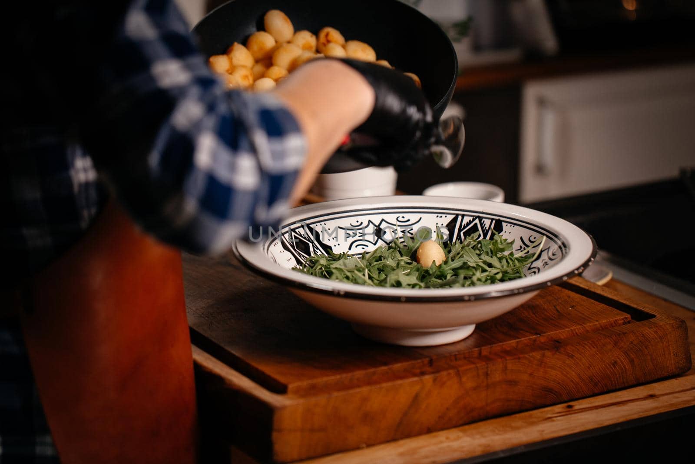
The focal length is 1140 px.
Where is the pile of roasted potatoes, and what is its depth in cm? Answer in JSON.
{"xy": [286, 53], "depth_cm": 125.8}
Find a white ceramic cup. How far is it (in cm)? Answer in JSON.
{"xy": [466, 191], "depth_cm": 160.2}
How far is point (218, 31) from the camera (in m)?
1.338
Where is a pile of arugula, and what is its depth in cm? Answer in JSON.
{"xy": [413, 274], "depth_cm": 113.3}
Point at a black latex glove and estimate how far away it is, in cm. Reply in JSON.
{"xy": [393, 119], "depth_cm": 98.9}
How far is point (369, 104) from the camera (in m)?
0.957
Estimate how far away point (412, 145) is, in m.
1.029
